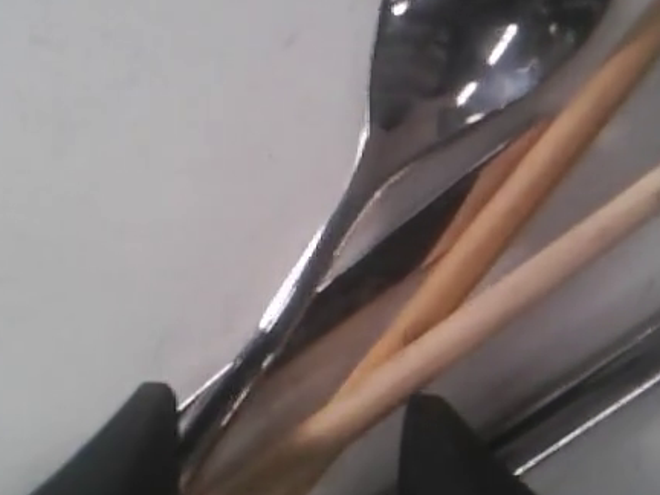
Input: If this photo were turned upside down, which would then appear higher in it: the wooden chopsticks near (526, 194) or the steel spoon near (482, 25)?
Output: The wooden chopsticks
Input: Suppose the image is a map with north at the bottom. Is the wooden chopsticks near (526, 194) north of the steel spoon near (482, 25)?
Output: Yes
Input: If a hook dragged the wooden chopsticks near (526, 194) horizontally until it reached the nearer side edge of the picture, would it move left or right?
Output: Right
